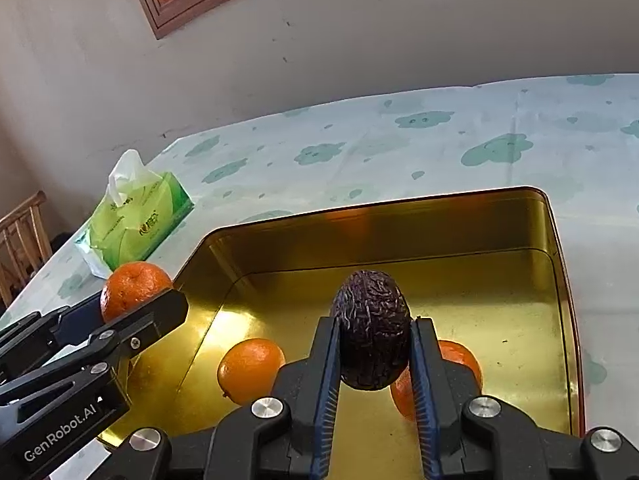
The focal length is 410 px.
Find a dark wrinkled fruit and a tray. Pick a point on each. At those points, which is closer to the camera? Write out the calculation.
Dark wrinkled fruit: pixel (372, 313), depth: about 11.3 cm
Tray: pixel (474, 262), depth: about 25.1 cm
Comparison: 11.3 < 25.1
Closer: dark wrinkled fruit
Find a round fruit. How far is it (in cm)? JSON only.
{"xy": [135, 283], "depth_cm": 17.1}
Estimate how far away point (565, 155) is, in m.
0.312
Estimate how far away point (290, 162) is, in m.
0.468
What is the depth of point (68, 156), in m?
1.383
